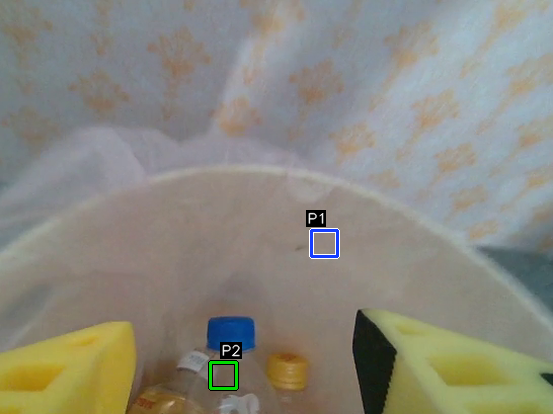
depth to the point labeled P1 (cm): 21.8
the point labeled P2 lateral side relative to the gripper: left
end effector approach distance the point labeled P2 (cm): 9.8
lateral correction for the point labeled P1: right
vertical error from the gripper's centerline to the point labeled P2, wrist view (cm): 13.9 down
